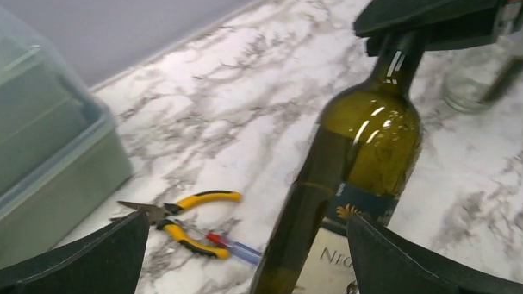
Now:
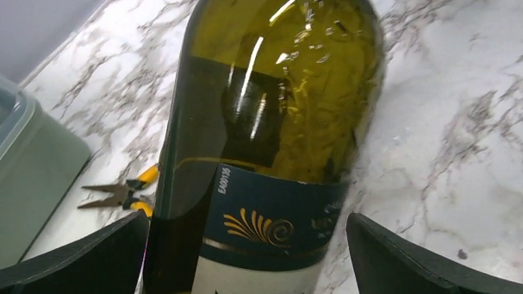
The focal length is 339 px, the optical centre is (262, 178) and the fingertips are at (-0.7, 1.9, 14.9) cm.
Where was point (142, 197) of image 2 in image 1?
[176, 221]
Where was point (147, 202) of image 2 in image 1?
[181, 226]
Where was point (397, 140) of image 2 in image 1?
[407, 215]
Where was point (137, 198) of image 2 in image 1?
[171, 221]
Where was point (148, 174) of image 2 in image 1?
[186, 202]
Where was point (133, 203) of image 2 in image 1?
[168, 224]
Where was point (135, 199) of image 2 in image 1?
[170, 222]
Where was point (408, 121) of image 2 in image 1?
[416, 202]
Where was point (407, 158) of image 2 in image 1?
[414, 231]
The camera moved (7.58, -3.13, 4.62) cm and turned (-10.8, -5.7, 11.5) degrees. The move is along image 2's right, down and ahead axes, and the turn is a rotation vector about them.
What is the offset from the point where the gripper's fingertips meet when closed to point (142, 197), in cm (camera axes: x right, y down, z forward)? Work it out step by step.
Same point in image 1: (176, 221)
Lens distortion: small
Without the rotation = (176, 221) rotated by (10.8, 5.7, -11.5) degrees = (215, 169)
Parallax in x = 215 - 142 = 73 px
Pixels from centre = 215 - 262 = -47 px
Depth = (focal length · move right - pixels from centre · move ahead) / parallax = (339 · 7.58 - (-47) · 4.62) / 73 = (2569.62 - (-217.14)) / 73 = 2786.76 / 73 = 38.2 cm
Right of the camera = (x - centre x) · depth / focal length = (142 - 262) · 38.2 / 339 = -13.5 cm
Down from the camera = (y - centre y) · depth / focal length = (197 - 178) · 38.2 / 339 = 2.1 cm
From the fingertips = (right, down, depth) - fingertips = (-13.5, 2.1, 38.2) - (-0.7, 1.9, 14.9) = (-12.8, 0.2, 23.3) cm
If I closed now, would that point be between the fingertips? no
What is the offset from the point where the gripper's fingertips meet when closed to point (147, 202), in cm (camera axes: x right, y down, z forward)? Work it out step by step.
Same point in image 1: (181, 226)
Lens distortion: small
Without the rotation = (181, 226) rotated by (10.8, 5.7, -11.5) degrees = (221, 173)
Parallax in x = 221 - 147 = 74 px
Pixels from centre = 221 - 262 = -41 px
Depth = (focal length · move right - pixels from centre · move ahead) / parallax = (339 · 7.58 - (-41) · 4.62) / 74 = (2569.62 - (-189.42)) / 74 = 2759.04 / 74 = 37.3 cm
Right of the camera = (x - centre x) · depth / focal length = (147 - 262) · 37.3 / 339 = -12.7 cm
Down from the camera = (y - centre y) · depth / focal length = (202 - 178) · 37.3 / 339 = 2.6 cm
From the fingertips = (right, down, depth) - fingertips = (-12.7, 2.6, 37.3) - (-0.7, 1.9, 14.9) = (-12.0, 0.7, 22.4) cm
If I closed now, would that point be between the fingertips? no
